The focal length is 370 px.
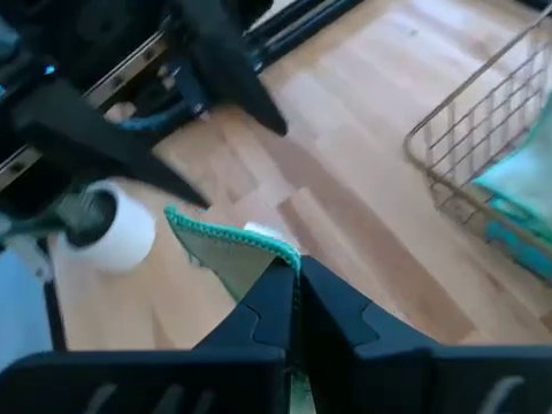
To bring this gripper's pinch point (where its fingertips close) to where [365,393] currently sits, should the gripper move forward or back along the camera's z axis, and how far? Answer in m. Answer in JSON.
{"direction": "back", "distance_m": 0.055}

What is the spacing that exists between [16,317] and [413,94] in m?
1.811

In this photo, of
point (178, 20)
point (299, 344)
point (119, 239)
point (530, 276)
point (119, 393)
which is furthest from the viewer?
point (119, 239)

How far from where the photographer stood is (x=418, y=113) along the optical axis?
1.507 feet

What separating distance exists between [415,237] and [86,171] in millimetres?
327

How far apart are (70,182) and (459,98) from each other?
43.9 cm

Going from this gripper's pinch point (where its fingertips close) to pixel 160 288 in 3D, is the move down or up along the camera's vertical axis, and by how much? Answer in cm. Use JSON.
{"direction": "down", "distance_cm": 8.0}

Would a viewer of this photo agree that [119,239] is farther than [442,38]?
No

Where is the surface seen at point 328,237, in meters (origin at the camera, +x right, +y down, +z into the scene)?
(0.058, 0.034, 0.419)

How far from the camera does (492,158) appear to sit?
406mm

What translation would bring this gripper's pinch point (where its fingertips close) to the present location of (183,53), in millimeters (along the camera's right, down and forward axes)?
(-50, -92, 65)

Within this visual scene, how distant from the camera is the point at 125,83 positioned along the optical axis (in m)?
0.171

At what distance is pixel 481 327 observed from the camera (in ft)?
1.109

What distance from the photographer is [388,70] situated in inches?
19.81

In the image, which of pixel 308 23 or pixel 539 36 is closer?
pixel 539 36

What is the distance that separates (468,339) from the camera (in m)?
0.336

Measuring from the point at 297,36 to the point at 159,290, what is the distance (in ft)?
1.392

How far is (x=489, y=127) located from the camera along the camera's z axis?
1.389 ft

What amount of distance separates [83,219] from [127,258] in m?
0.076

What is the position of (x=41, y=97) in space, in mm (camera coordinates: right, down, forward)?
(-92, -43, 141)

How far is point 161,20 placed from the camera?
16.8 centimetres

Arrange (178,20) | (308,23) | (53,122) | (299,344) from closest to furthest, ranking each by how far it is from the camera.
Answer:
(299,344), (53,122), (178,20), (308,23)

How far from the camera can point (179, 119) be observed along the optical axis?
564mm

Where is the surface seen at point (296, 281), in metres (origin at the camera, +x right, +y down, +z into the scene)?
(0.005, 0.018, 0.089)

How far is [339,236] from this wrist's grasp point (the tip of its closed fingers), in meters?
0.312

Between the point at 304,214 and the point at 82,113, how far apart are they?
31.5cm

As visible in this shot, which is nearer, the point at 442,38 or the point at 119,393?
the point at 119,393
